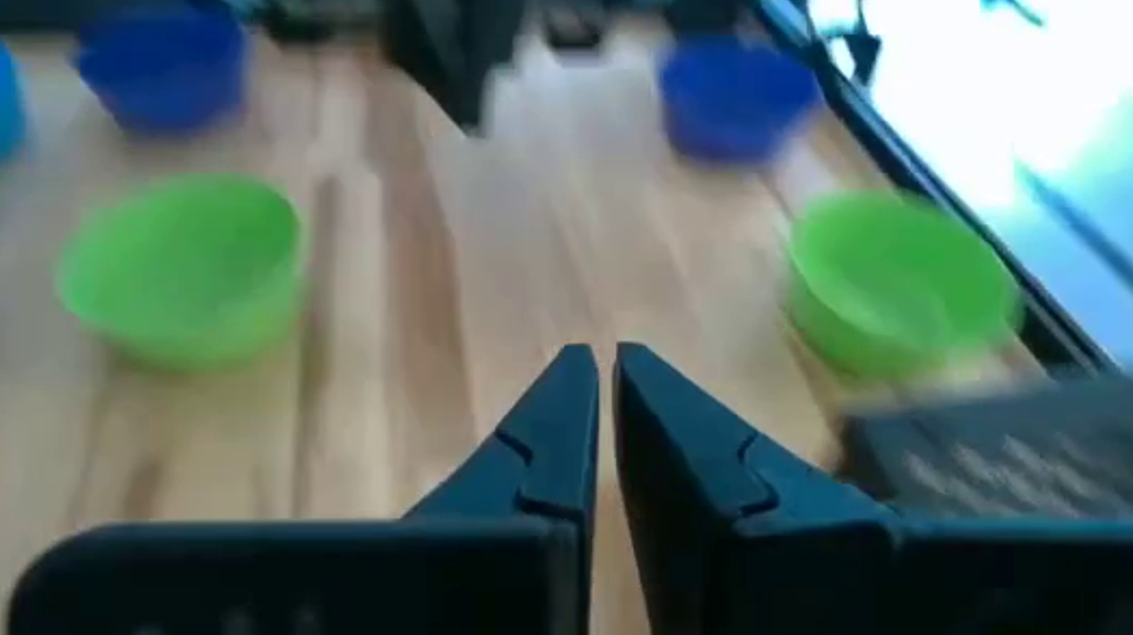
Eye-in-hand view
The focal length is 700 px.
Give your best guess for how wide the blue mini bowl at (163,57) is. The blue mini bowl at (163,57) measures 111 mm across.
